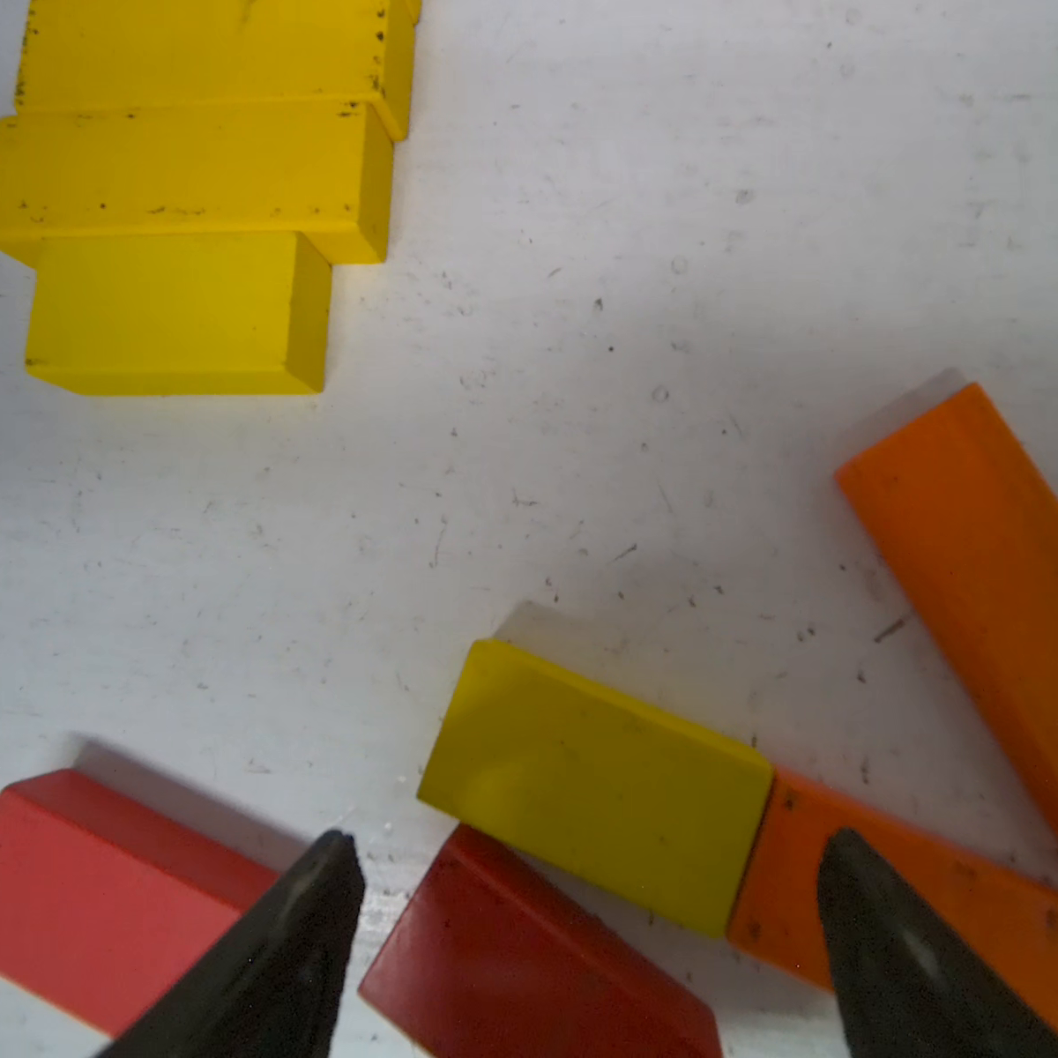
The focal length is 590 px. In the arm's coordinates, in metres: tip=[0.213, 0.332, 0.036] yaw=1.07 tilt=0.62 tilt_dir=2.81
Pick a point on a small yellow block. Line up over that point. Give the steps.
Small yellow block: pixel (592, 787)
Going straight down, the gripper lands at: (600, 832)
Gap right in the image ≈ -0.002 m
Gap up in the image ≈ 0.007 m
Image right, in the arm's axes = (cos(yaw), sin(yaw)) = (cos(1.07), sin(1.07)) = (0.480, 0.877)
Image up, in the arm's axes = (-sin(yaw), cos(yaw)) = (-0.877, 0.480)
Move = gap right × image right + gap up × image up = -0.002 × (0.480, 0.877) + 0.007 × (-0.877, 0.480) = (-0.007, 0.002) m
Goal = tip + move = (0.213, 0.332) + (-0.007, 0.002) = (0.206, 0.334) m
Length of the move = √((-0.007)² + 0.002²) = 0.007 m
Already lined up (within 0.02 m)? 0.007 < 0.02, so yes
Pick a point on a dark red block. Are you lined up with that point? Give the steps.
Dark red block: pixel (525, 951)
Going straight down, the gripper lands at: (600, 832)
Gap right in the image ≈ -0.013 m
Gap up in the image ≈ -0.020 m
Image right, in the arm's axes = (cos(yaw), sin(yaw)) = (cos(1.07), sin(1.07)) = (0.480, 0.877)
Image up, in the arm's axes = (-sin(yaw), cos(yaw)) = (-0.877, 0.480)
Move = gap right × image right + gap up × image up = -0.013 × (0.480, 0.877) + (-0.020) × (-0.877, 0.480) = (0.011, -0.021) m
Goal = tip + move = (0.213, 0.332) + (0.011, -0.021) = (0.224, 0.311) m
Length of the move = √(0.011² + (-0.021)²) = 0.024 m
Lined up (within 0.02 m)? 0.024 ≥ 0.02, so no
